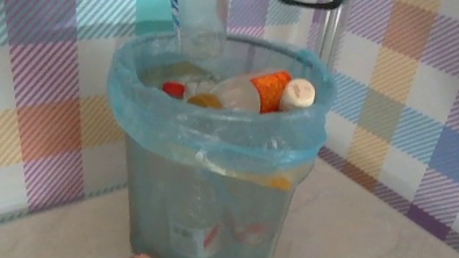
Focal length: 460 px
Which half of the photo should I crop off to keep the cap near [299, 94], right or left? left
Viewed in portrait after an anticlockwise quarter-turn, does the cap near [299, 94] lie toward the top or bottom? top
